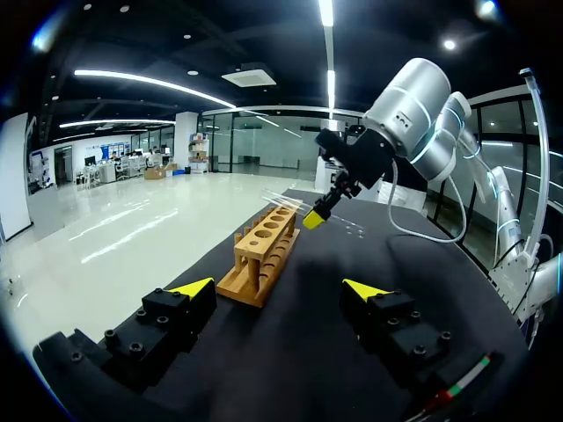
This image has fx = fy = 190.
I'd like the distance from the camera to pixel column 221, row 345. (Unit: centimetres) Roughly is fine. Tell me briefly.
From the viewpoint of this photo, pixel column 221, row 345 is 15cm away.
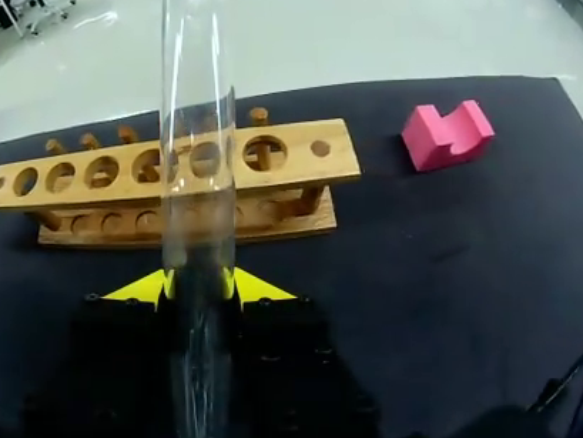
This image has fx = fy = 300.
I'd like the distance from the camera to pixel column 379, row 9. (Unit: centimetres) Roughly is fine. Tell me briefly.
From the viewpoint of this photo, pixel column 379, row 9 is 172cm away.
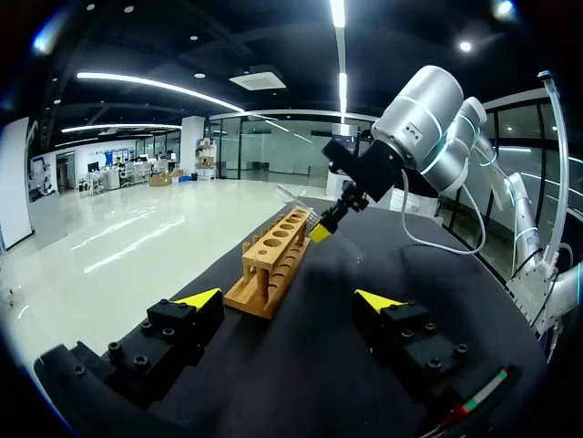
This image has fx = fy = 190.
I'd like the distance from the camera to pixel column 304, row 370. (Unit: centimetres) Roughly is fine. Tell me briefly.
From the viewpoint of this photo, pixel column 304, row 370 is 15cm away.
